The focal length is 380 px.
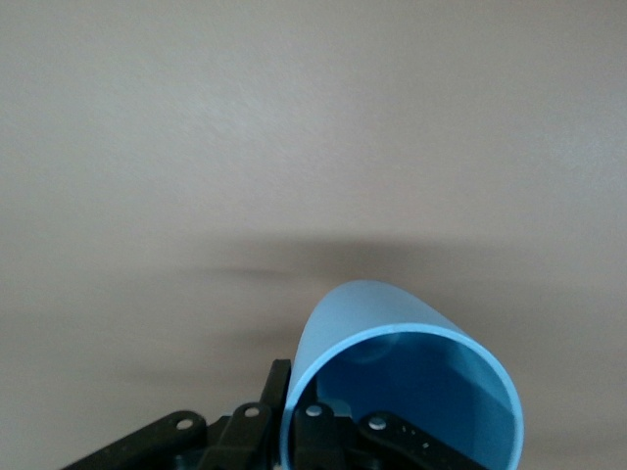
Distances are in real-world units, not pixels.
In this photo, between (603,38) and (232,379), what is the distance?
1.171ft

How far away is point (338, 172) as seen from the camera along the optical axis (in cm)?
26.6

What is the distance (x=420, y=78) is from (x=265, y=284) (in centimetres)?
18.0

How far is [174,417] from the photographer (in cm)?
11.1

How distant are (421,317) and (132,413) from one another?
260 mm

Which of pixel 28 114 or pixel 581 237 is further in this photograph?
pixel 581 237

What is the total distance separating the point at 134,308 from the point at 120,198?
80 millimetres

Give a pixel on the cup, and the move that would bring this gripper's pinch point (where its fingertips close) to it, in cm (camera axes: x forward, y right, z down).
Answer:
(365, 317), offset (-3.0, 2.8, -3.5)

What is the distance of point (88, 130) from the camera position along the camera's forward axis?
25.5 centimetres

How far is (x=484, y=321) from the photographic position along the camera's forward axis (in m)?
0.286

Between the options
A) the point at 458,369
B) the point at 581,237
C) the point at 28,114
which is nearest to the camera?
the point at 458,369

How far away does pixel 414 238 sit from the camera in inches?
10.81

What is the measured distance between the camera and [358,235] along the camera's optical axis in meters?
0.273

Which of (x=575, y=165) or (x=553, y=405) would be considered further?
(x=553, y=405)

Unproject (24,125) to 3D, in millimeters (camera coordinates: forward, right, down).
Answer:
(253, -197, -76)

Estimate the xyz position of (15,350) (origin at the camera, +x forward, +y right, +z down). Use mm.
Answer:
(277, -221, 81)

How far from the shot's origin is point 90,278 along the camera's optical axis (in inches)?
10.66

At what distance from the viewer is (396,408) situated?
189 mm
